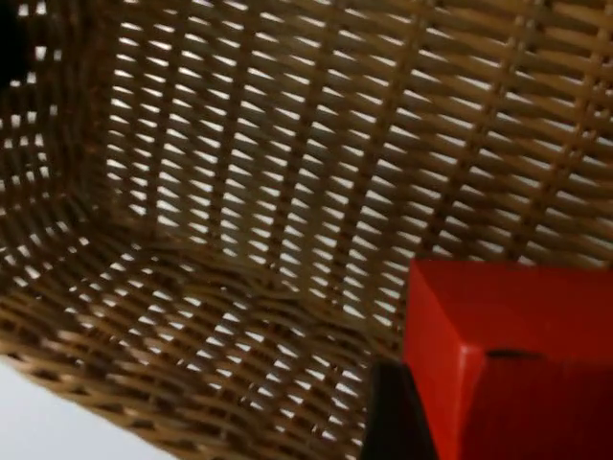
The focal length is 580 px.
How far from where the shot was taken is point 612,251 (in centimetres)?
18.2

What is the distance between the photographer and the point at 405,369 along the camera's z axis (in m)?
0.11

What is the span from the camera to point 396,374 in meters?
0.11

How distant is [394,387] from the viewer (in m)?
0.10

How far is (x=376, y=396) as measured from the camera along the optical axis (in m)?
0.10
